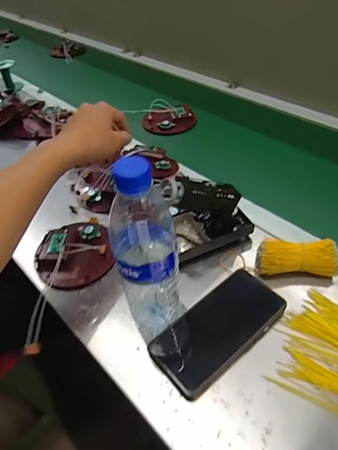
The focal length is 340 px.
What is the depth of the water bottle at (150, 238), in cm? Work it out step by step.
Opposite edges: (128, 156), (159, 334)
Actual size across the view ≈ 18.9 cm
Size in pixels = √((159 − 128)² + (334 − 156)²) = 181 px
Depth = focal length × actual size / size in pixels = 340 × 18.9 / 181 = 35.5 cm
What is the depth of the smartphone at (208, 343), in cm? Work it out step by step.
Opposite edges: (166, 376), (266, 285)
Actual size across the view ≈ 16.0 cm
Size in pixels = √((266 − 166)² + (376 − 285)²) = 135 px
Depth = focal length × actual size / size in pixels = 340 × 16.0 / 135 = 40.3 cm
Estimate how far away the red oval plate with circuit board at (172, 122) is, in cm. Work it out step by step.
Opposite edges: (142, 126), (196, 117)
Actual size across the view ≈ 12.3 cm
Size in pixels = √((196 − 142)² + (126 − 117)²) = 55 px
Depth = focal length × actual size / size in pixels = 340 × 12.3 / 55 = 76.0 cm
